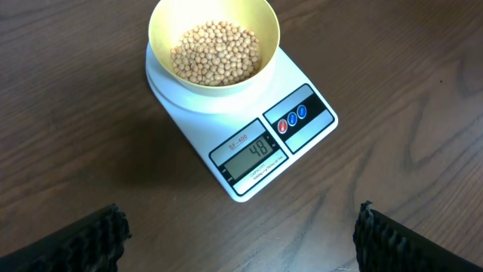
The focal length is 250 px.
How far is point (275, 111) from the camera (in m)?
0.27
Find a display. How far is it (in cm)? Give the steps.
Location: (259, 149)
Edges: (229, 172), (267, 143)
Apparent size = sqrt((267 - 229)^2 + (172 - 143)^2) = 48 px
Physical size ≈ 5.0 cm
Distance from the camera = focal length * physical size / apparent size = 250 * 5.0 / 48 = 26.0 cm
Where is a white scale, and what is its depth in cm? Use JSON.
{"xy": [250, 129], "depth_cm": 26.3}
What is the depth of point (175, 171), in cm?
26.4
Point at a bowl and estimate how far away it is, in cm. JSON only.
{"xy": [178, 14], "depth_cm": 24.7}
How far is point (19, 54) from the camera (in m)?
0.29
